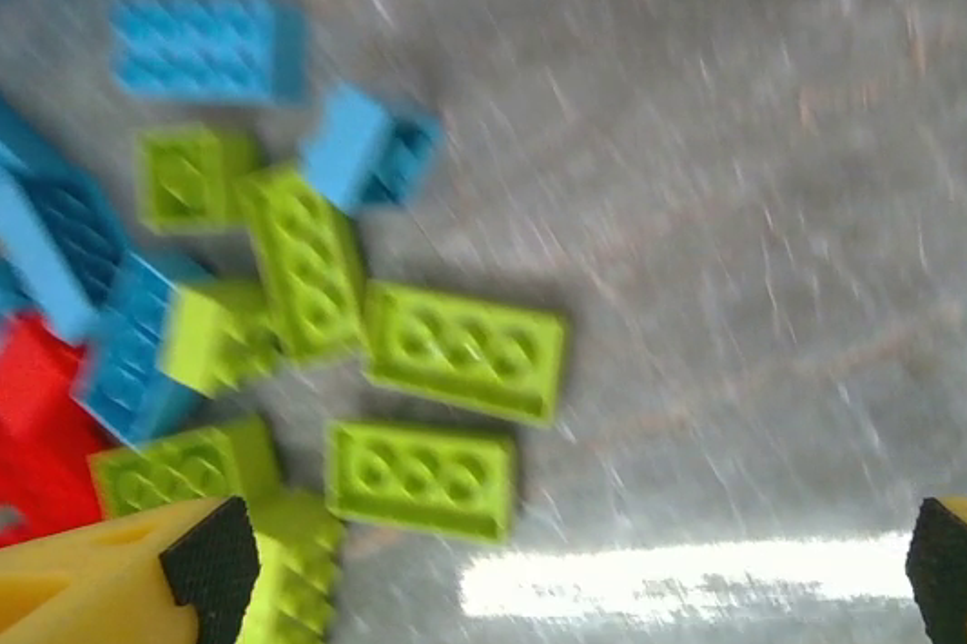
With a tolerance of 30 mm, is the gripper pointed at the small light blue brick near x=371, y=155?
A) No B) Yes
A) No
Left of the end effector or right of it, where's the lime green brick near x=305, y=242?
A) left B) right
A) left
The long lime green lego near x=487, y=358 is to the right of the end effector, true?
A) No B) Yes
A) No
Is the gripper going to be short of the long lime green lego near x=487, y=358 even after moving 50 mm in the direction it points?
A) No B) Yes
B) Yes
